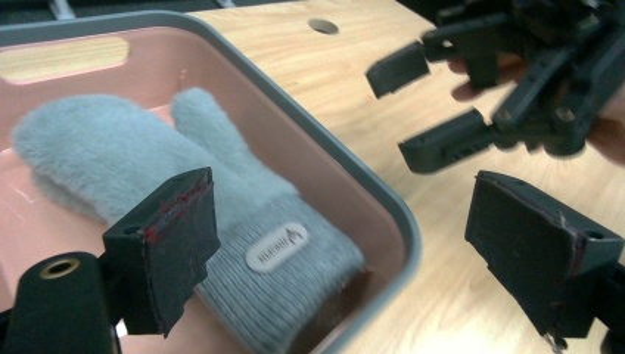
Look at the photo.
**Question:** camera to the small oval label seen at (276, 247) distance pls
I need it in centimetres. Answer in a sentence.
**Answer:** The camera is separated from the small oval label seen at (276, 247) by 16.3 cm.

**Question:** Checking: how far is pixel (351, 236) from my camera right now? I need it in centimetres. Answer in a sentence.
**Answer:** Measured from the camera, pixel (351, 236) is 20.8 cm away.

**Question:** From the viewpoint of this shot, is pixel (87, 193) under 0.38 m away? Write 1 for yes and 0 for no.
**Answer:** 1

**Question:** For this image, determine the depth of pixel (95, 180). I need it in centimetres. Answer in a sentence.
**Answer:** Measured from the camera, pixel (95, 180) is 16.4 cm away.

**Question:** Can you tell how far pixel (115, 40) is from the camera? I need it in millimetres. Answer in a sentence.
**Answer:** The distance between the lens and pixel (115, 40) is 364 mm.

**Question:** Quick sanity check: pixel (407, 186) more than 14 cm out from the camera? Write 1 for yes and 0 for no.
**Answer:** 1

